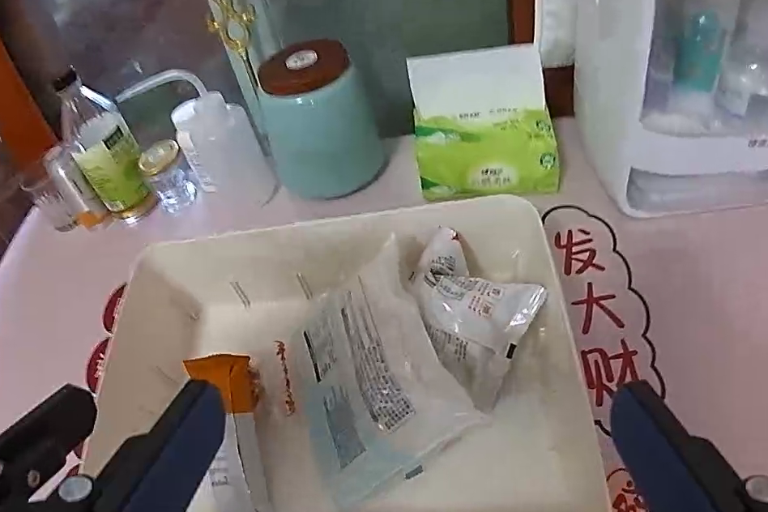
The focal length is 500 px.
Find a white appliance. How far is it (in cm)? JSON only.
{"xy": [710, 5], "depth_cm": 27.6}
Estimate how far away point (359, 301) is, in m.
0.326
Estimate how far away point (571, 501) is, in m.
0.267
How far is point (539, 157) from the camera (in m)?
0.427
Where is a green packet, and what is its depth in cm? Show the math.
Position in the image: (485, 133)
Edges: (414, 133), (549, 117)
Size in pixels = sqrt((549 - 414)^2 + (133 - 117)^2) = 136 px
Actual size ≈ 12.4 cm
Depth = focal length * actual size / size in pixels = 500 * 12.4 / 136 = 45.6 cm
